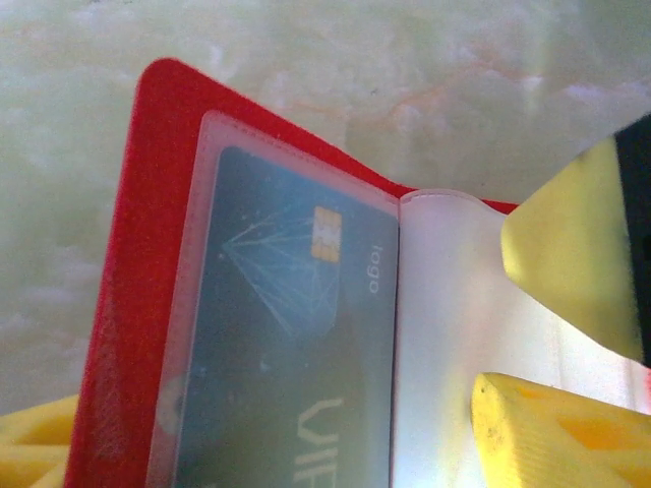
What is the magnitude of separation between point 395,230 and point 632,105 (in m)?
0.11

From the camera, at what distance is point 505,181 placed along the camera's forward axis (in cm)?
12.5

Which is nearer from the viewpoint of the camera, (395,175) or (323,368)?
(323,368)

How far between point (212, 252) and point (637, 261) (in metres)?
0.07

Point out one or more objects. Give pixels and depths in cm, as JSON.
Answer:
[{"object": "teal credit card", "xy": [286, 337], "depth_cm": 7.2}]

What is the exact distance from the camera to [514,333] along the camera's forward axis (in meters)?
0.10

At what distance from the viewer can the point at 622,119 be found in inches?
5.50

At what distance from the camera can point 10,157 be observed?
0.10m

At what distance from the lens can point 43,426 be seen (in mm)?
68

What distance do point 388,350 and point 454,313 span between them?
1.9cm

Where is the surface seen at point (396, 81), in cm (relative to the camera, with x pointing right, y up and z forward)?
(2.2, 5.1, 12.5)

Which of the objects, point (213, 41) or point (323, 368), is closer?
point (323, 368)

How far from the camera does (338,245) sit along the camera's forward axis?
0.08 m

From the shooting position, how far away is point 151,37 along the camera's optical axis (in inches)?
4.43

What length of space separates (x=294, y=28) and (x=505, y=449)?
12.4 centimetres

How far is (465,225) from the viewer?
10.3cm

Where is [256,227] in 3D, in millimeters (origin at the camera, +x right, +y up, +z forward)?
(-12, 3, 69)

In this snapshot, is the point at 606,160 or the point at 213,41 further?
the point at 213,41
